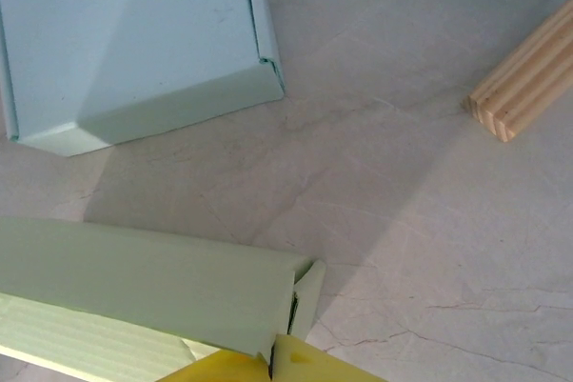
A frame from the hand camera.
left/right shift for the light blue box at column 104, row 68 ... 85 mm left
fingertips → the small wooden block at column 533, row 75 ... 176 mm
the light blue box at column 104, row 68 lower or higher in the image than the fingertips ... higher
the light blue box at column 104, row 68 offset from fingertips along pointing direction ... 139 mm
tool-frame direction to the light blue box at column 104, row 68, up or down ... up
